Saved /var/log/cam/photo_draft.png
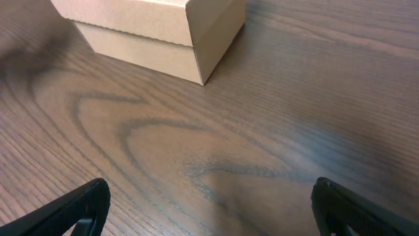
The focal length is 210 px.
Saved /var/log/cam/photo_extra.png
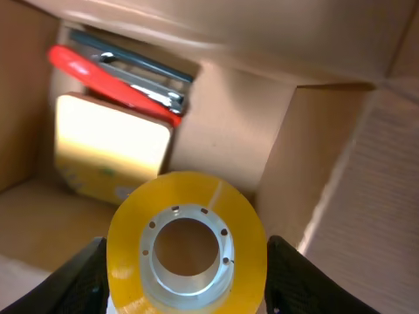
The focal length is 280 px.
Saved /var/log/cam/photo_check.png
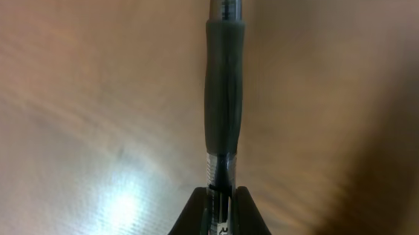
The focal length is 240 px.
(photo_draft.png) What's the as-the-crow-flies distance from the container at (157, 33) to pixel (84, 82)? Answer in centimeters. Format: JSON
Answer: {"value_cm": 15.0}
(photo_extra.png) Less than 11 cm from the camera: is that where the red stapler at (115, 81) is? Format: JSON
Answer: {"value": false}
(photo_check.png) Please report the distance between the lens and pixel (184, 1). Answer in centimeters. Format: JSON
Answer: {"value_cm": 20.9}
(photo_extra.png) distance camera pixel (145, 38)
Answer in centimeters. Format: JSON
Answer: {"value_cm": 18.0}
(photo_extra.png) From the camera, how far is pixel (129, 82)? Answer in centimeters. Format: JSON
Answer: {"value_cm": 19.5}
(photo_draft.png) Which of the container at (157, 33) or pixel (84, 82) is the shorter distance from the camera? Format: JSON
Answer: {"value": "container at (157, 33)"}
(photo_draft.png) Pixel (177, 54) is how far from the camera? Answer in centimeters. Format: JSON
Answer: {"value_cm": 23.2}
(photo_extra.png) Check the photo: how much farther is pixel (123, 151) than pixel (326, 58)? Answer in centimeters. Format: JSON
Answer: {"value_cm": 8.3}
